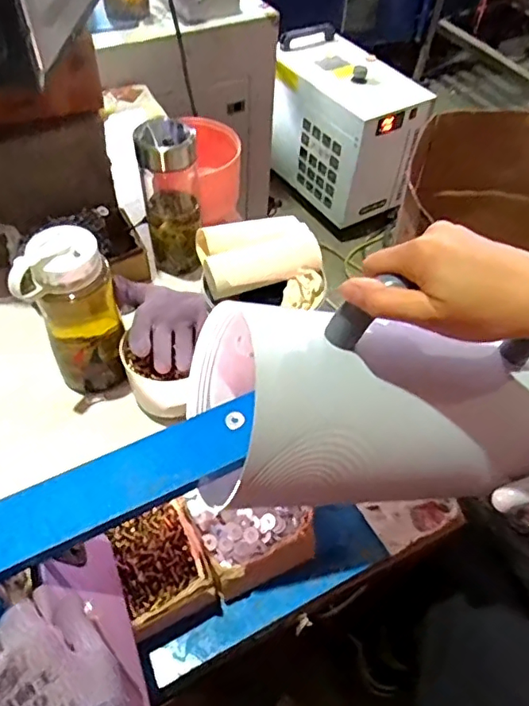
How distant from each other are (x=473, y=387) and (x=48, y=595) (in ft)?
1.15

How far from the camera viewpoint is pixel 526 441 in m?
0.46

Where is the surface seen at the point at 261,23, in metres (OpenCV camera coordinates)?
(-0.006, -0.699, 1.173)

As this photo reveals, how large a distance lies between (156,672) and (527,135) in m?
1.32

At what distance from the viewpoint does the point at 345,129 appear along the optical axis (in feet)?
5.46

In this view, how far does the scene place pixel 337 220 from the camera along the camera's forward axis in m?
1.87

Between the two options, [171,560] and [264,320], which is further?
[171,560]

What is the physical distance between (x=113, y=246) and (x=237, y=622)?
0.49 m

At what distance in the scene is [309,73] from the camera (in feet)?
5.57

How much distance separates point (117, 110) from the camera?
41.80 inches

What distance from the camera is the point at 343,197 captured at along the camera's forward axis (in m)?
1.81

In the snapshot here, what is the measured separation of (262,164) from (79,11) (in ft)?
2.98

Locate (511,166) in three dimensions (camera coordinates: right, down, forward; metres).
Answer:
(0.614, -0.462, 1.371)

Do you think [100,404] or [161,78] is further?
[161,78]

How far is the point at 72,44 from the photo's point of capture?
61.5 centimetres

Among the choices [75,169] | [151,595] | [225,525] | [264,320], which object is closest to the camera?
[264,320]

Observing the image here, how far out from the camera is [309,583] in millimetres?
501

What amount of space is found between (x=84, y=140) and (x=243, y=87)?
67.7cm

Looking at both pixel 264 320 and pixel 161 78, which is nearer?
pixel 264 320

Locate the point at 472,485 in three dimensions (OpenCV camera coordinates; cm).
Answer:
(17.5, 11.2, 46.7)

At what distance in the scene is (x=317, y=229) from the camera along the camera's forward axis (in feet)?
6.49

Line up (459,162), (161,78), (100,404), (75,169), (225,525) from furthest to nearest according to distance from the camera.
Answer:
(459,162), (161,78), (75,169), (100,404), (225,525)

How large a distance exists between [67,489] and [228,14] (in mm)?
1139
